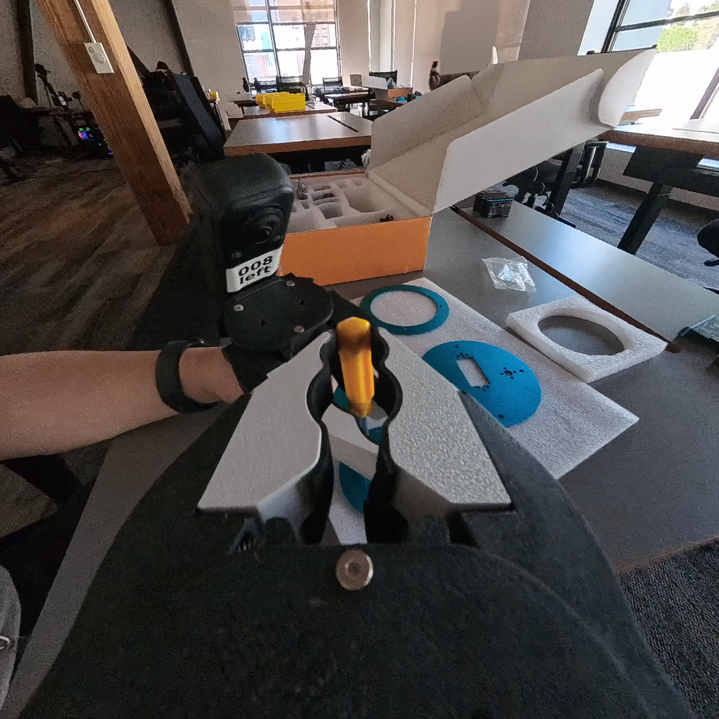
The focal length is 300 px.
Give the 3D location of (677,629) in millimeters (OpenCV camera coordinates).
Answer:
(729, 618, 691)

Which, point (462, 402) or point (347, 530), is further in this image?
point (347, 530)

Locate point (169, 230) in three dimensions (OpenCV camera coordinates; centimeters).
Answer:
(-151.1, -102.5, 240.3)

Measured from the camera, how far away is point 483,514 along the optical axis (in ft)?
0.205

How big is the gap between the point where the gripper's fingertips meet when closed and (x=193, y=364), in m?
0.174

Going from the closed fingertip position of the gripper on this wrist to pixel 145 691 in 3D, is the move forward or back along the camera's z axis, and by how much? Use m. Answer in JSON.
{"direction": "back", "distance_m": 0.115}

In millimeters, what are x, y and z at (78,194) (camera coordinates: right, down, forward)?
(-3587, -2107, 3845)

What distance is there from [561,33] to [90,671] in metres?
5.104

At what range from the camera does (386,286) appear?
45.0cm

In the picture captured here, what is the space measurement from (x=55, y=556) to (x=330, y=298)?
0.401m

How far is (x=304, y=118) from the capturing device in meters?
1.963

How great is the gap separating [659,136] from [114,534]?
1.645 metres

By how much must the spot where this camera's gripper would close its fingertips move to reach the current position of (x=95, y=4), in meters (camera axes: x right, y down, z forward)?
(-1.423, -1.905, 1.476)

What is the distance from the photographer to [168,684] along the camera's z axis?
0.039 m

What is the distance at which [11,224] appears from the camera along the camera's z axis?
9.941 ft

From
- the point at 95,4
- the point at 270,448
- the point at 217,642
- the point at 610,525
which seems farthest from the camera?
the point at 95,4

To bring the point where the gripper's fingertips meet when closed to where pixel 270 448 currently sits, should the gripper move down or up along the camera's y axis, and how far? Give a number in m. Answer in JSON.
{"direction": "down", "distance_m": 0.036}

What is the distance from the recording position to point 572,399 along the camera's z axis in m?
0.288

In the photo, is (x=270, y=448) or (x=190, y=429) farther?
(x=190, y=429)

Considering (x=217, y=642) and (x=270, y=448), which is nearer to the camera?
(x=217, y=642)

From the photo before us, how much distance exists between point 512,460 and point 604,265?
1.912ft

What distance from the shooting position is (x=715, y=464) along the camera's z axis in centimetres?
24.1

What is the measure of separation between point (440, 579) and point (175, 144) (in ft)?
18.589

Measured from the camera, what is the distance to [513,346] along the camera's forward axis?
1.138 ft

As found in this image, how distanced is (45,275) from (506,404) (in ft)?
10.173

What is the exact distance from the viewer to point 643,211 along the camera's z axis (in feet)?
4.460

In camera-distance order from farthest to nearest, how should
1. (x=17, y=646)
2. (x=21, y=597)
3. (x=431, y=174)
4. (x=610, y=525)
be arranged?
(x=431, y=174)
(x=21, y=597)
(x=17, y=646)
(x=610, y=525)
